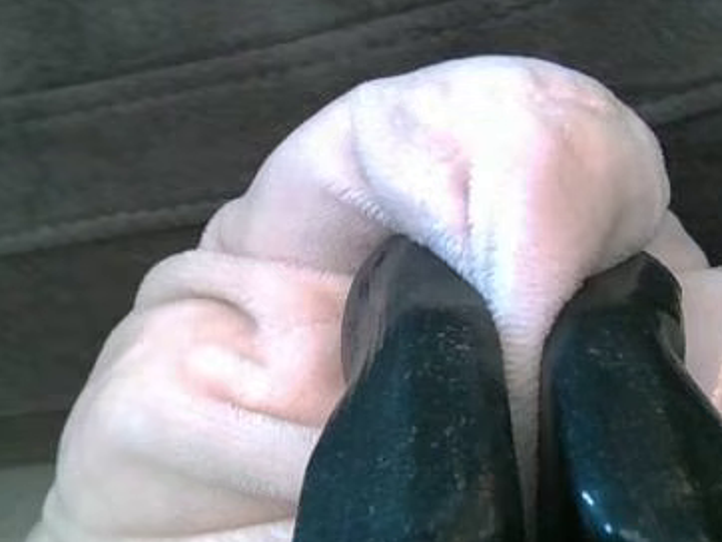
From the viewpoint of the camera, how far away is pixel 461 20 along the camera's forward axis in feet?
0.51

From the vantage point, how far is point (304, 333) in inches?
4.22

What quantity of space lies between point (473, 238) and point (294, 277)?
4.1 centimetres

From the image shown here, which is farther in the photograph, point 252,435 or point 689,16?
point 689,16

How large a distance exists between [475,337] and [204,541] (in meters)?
0.06

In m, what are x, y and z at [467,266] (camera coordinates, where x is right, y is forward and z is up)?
(0.010, 0.074, 0.001)

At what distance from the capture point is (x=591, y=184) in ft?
0.26

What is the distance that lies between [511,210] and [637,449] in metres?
0.03

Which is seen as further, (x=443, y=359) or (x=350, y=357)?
(x=350, y=357)

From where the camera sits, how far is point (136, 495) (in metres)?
0.11

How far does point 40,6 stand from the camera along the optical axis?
0.17m

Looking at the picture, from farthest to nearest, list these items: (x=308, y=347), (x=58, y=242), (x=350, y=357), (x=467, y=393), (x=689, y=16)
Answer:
(x=58, y=242) > (x=689, y=16) > (x=308, y=347) > (x=350, y=357) > (x=467, y=393)

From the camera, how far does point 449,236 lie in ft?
0.25

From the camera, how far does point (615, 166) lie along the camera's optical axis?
3.30 inches

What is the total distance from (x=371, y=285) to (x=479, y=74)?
28 mm

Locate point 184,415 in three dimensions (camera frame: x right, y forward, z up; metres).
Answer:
(-0.022, 0.107, -0.018)

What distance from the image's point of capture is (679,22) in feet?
0.49

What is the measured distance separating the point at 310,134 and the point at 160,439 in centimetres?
4.4

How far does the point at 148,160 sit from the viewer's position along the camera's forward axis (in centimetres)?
18.0

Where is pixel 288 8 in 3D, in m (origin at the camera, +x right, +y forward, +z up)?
(-0.014, 0.159, 0.053)

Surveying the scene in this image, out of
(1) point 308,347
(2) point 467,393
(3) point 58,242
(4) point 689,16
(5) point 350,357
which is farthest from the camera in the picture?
(3) point 58,242

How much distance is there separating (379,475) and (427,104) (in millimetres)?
46
